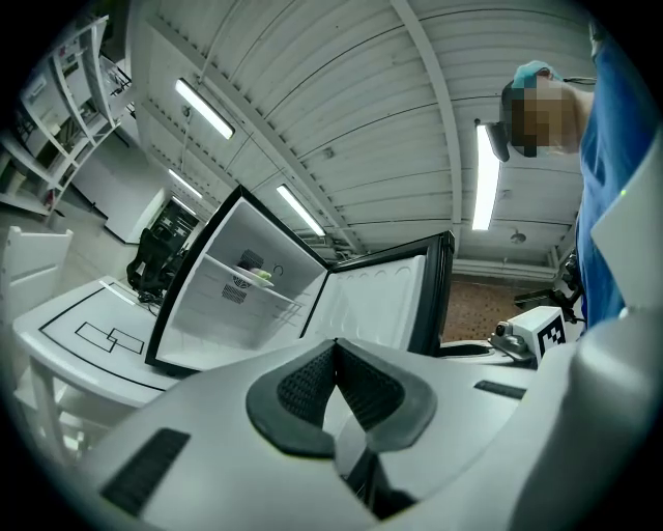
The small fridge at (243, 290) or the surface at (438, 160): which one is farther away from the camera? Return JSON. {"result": "surface at (438, 160)"}
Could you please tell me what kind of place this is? An indoor workshop or lab space
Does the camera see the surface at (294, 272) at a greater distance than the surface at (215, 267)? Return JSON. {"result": true}
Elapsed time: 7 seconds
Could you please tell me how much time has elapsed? 7 seconds
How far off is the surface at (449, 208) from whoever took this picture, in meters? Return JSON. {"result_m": 1.78}
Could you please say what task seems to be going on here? Possibly using a gripper around an open fridge
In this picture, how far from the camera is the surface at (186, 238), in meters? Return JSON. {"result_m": 4.45}
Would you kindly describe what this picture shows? A fisheye view past a gripper's dark jaws shows an open mini fridge with a white interior next to a white table, with a person in blue and a teal cap at the right under a white ceiling with strip lights.
